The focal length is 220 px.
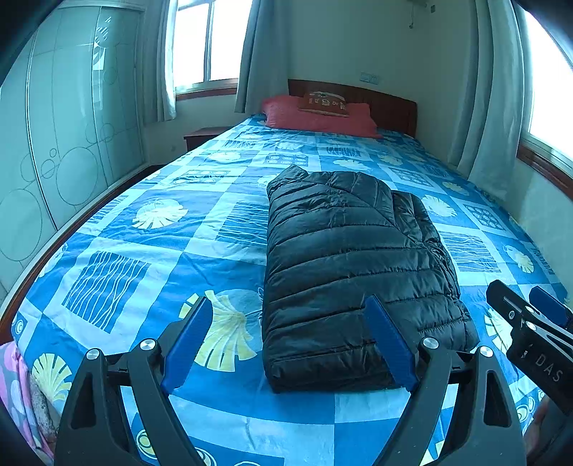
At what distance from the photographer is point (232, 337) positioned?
0.240 metres

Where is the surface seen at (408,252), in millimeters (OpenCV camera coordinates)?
(147, 15, 242)

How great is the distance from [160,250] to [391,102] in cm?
194.4

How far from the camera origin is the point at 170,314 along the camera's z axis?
0.817ft

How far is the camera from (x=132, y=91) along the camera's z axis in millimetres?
1457

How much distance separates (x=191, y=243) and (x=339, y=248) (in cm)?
25.7

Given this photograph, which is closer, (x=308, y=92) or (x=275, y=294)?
(x=275, y=294)

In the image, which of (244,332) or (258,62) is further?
(258,62)

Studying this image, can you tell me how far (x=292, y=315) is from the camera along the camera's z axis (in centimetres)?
20.4

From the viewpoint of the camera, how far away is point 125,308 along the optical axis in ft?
0.792

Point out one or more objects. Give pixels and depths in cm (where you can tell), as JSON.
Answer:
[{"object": "wooden headboard", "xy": [387, 108], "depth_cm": 146.4}, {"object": "nightstand", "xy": [204, 138]}, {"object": "blue patterned bed cover", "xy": [150, 251], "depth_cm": 33.6}, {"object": "glass-fronted wardrobe", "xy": [64, 143]}, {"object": "small brown cushion", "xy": [326, 104], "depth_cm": 128.7}, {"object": "black quilted puffer jacket", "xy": [355, 258], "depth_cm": 23.5}]

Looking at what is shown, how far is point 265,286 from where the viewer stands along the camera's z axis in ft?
0.817

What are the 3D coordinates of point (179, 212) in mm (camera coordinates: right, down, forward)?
(-240, -61, 440)

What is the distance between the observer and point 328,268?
232mm

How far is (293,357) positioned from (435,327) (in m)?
0.145

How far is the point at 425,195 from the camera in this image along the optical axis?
2.022ft

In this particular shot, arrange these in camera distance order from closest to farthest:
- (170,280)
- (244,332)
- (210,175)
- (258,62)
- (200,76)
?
(244,332)
(170,280)
(210,175)
(258,62)
(200,76)

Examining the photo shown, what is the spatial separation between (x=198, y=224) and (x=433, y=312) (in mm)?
413
